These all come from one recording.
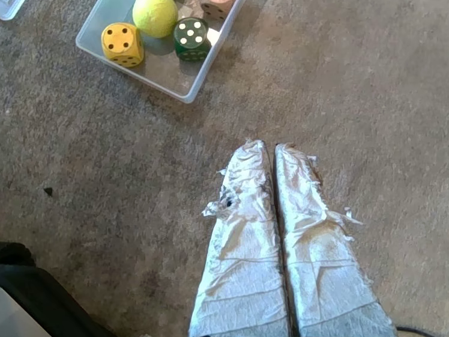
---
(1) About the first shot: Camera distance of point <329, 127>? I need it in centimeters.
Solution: 60.4
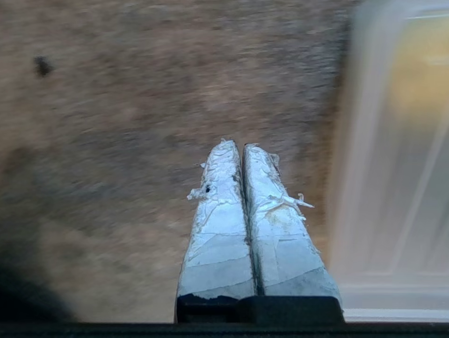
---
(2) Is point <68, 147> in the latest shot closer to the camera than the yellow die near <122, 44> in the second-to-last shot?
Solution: yep
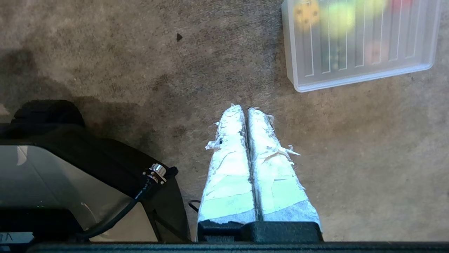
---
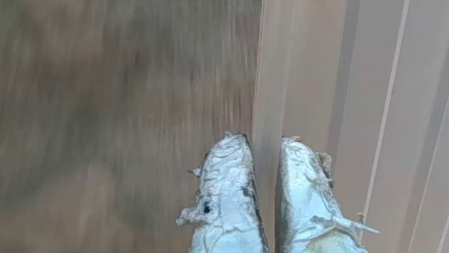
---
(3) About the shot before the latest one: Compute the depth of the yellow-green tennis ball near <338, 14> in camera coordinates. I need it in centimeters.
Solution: 41.9
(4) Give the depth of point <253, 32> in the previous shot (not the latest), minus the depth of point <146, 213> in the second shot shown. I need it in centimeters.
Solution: 17.8
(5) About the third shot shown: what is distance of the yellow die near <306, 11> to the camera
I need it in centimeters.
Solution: 41.5
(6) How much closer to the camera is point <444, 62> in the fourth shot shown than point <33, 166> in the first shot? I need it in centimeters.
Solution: 38.5
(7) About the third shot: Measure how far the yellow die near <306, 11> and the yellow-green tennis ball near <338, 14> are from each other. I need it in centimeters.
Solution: 6.2
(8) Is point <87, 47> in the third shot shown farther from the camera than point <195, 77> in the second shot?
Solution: yep
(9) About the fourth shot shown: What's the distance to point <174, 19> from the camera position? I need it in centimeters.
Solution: 23.2
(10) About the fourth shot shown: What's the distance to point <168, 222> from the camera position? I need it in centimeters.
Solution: 27.9
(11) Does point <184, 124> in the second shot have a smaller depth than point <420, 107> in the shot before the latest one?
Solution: yep
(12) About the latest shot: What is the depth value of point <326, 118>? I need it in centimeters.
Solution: 22.4
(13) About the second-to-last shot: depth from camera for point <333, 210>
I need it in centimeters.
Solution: 65.3
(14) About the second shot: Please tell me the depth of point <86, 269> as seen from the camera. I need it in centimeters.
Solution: 35.5
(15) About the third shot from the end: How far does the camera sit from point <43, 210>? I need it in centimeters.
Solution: 30.6
